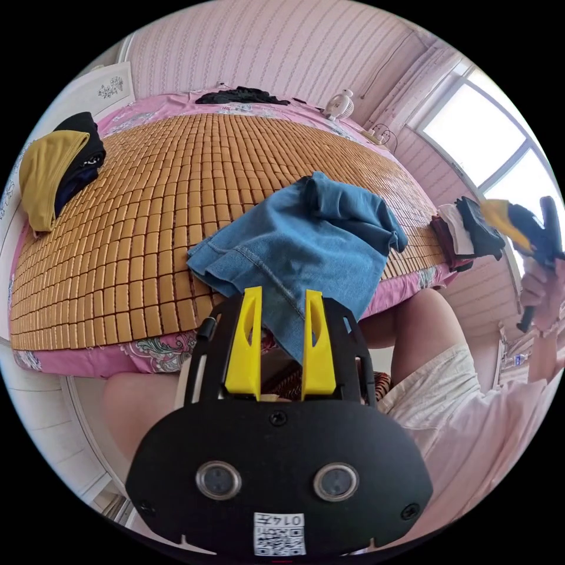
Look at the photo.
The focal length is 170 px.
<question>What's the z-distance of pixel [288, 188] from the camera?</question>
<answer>39.4 centimetres</answer>
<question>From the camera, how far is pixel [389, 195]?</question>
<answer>68.8 centimetres</answer>
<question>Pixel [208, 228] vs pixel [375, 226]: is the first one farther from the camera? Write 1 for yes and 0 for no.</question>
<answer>0</answer>
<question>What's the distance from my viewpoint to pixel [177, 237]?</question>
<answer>28.3 centimetres</answer>
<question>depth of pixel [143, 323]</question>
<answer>21.6 centimetres</answer>
